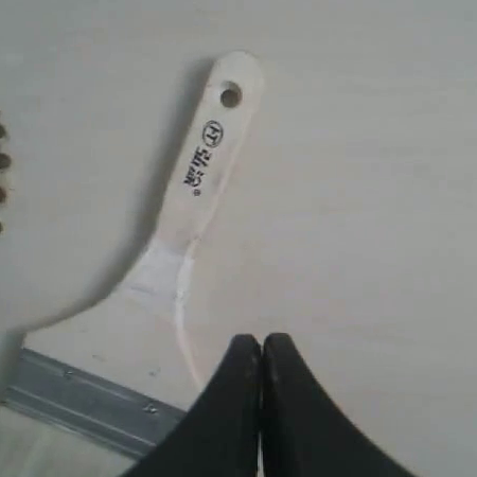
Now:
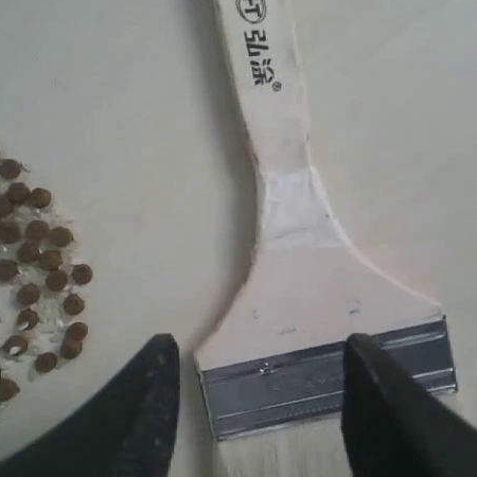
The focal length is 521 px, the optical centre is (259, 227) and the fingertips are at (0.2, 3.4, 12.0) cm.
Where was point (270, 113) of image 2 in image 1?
[182, 206]
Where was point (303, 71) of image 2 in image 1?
[220, 195]
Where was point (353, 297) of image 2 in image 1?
[157, 364]
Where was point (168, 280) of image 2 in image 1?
[47, 271]
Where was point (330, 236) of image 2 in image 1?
[169, 312]
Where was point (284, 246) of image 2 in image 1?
[134, 298]
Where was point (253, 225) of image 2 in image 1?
[128, 272]
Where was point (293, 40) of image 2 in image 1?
[224, 172]
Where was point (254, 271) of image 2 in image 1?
[103, 303]
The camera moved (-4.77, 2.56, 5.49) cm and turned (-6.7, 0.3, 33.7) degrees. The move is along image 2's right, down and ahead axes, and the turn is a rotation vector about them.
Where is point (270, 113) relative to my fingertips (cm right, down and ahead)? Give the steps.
In image 1: (182, 206)
Lens distortion: small
Without the rotation = (182, 206) rotated by (6.7, -0.3, -33.7) degrees = (163, 196)
Shift in x = 163 - 270 = -107 px
Pixels from centre = 163 - 259 = -96 px
Depth = (focal length · move right - pixels from centre · move ahead) / shift = (521 · (-4.77) - (-96) · 5.49) / (-107) = (-2485.17 - (-527.04)) / (-107) = -1958.13 / (-107) = 18.3 cm
Right of the camera = (x - centre x) · depth / focal length = (270 - 259) · 18.3 / 521 = 0.4 cm
Down from the camera = (y - centre y) · depth / focal length = (113 - 227) · 18.3 / 521 = -4.0 cm
Offset = (right, down, depth) - fingertips = (0.4, -4.0, 18.3) - (0.2, 3.4, 12.0) = (0.2, -7.4, 6.3) cm
If I closed now, would that point be between the fingertips? no
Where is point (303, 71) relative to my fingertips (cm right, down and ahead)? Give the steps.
In image 1: (220, 195)
Lens distortion: small
Without the rotation = (220, 195) rotated by (6.7, -0.3, -33.7) degrees = (188, 165)
Shift in x = 188 - 303 = -115 px
Pixels from centre = 188 - 259 = -71 px
Depth = (focal length · move right - pixels from centre · move ahead) / shift = (521 · (-4.77) - (-71) · 5.49) / (-115) = (-2485.17 - (-389.79)) / (-115) = -2095.38 / (-115) = 18.2 cm
Right of the camera = (x - centre x) · depth / focal length = (303 - 259) · 18.2 / 521 = 1.5 cm
Down from the camera = (y - centre y) · depth / focal length = (71 - 227) · 18.2 / 521 = -5.4 cm
Offset = (right, down, depth) - fingertips = (1.5, -5.4, 18.2) - (0.2, 3.4, 12.0) = (1.3, -8.8, 6.2) cm
If I closed now, would that point be between the fingertips? no
